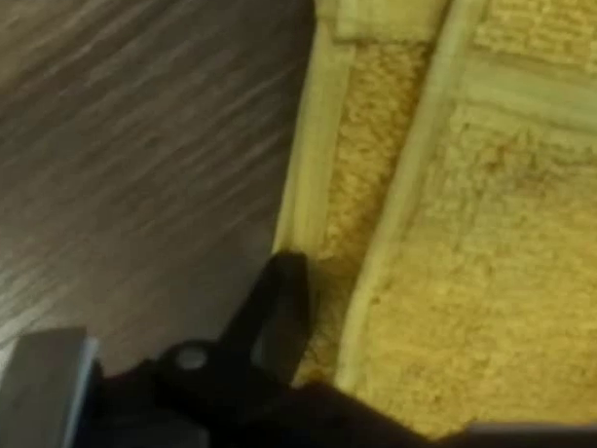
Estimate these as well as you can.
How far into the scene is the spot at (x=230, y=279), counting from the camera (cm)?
Looks like 16.3 cm.
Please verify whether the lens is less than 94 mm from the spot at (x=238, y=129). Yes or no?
No
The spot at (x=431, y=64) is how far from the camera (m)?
It's about 0.129 m away.
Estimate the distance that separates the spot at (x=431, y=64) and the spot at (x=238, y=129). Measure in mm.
Just about 43 mm.
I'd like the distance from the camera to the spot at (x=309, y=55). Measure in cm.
Roughly 14.2 cm from the viewpoint.
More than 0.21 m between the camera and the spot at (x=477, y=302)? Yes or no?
No
